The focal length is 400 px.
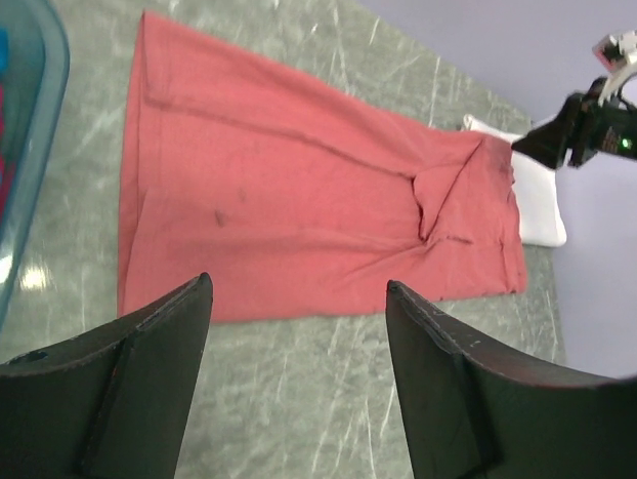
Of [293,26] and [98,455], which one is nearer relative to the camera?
[98,455]

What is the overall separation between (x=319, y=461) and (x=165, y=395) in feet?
1.16

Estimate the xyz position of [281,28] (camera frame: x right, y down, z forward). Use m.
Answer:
(-0.047, -0.263, 0.496)

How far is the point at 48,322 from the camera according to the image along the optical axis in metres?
0.29

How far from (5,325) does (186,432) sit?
0.16 m

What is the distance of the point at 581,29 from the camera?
654 millimetres

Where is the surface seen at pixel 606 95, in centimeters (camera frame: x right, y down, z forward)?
(34.8, -17.3, 48.3)

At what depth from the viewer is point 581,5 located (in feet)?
2.00

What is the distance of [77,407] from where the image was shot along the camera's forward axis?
6.6 centimetres

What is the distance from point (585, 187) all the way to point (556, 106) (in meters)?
0.19

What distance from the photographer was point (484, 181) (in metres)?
0.65

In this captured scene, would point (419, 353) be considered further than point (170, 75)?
No

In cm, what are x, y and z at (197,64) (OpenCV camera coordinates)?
(-12.4, -18.0, 40.7)

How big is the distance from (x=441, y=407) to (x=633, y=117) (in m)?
0.55

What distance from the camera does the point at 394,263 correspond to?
0.52 meters

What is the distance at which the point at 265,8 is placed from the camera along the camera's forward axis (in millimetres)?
488

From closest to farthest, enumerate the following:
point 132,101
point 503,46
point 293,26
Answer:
point 132,101, point 293,26, point 503,46

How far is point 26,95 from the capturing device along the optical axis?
0.983 ft

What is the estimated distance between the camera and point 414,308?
112 millimetres

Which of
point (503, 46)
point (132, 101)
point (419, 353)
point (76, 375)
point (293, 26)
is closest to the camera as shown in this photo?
point (76, 375)

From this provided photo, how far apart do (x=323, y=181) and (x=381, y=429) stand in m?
0.30

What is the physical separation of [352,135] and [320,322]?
0.800 ft
